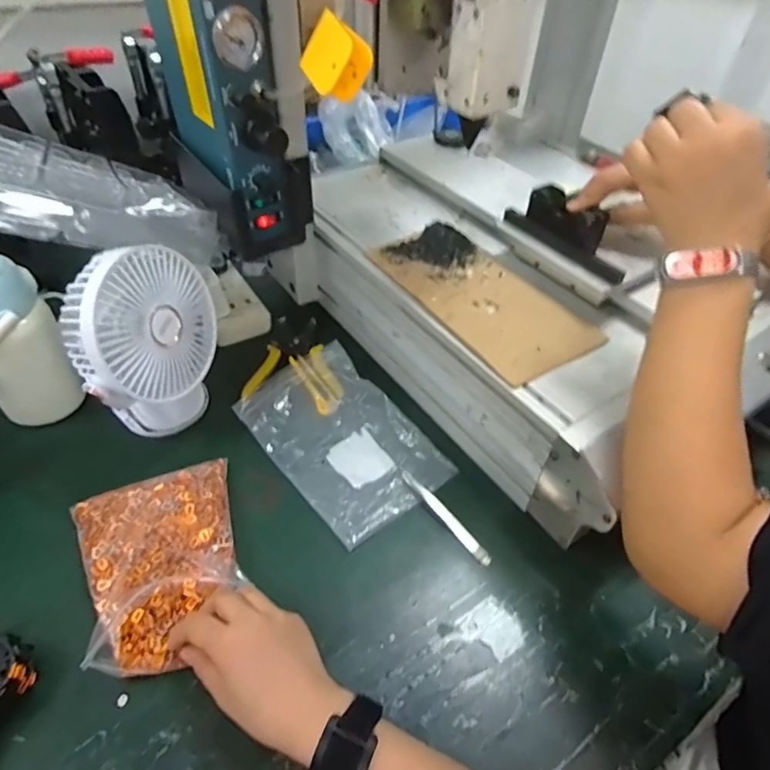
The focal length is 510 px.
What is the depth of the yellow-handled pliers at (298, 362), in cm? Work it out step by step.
Opposite edges: (241, 392), (343, 391)
Actual span across the line of sight ≈ 12.8 cm
Span in the image = √((343 − 241)² + (392 − 391)²) = 102 px
Distance = focal length × actual span / span in the image = 510 × 12.8 / 102 = 64.0 cm
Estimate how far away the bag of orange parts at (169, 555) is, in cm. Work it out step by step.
Opposite edges: (158, 476), (158, 674)
Actual span across the line of sight ≈ 17.2 cm
Span in the image = 674 − 476 = 198 px
Distance = focal length × actual span / span in the image = 510 × 17.2 / 198 = 44.3 cm
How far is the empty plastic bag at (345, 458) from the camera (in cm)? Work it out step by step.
Opposite edges: (283, 367), (406, 512)
Actual span across the line of sight ≈ 20.9 cm
Span in the image = √((406 − 283)² + (512 − 367)²) = 190 px
Distance = focal length × actual span / span in the image = 510 × 20.9 / 190 = 56.1 cm
